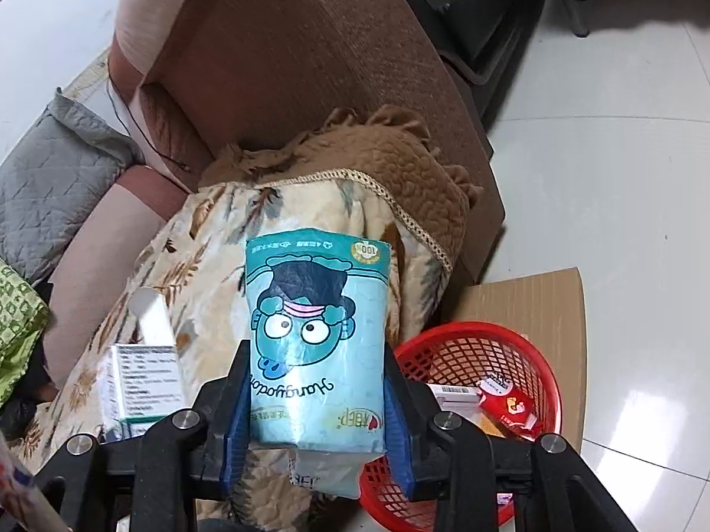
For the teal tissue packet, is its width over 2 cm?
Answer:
yes
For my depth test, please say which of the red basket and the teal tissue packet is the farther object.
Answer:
That's the red basket.
